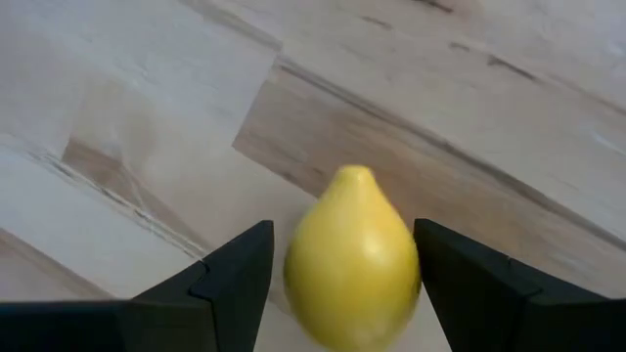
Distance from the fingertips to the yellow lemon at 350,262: 1.8 cm.
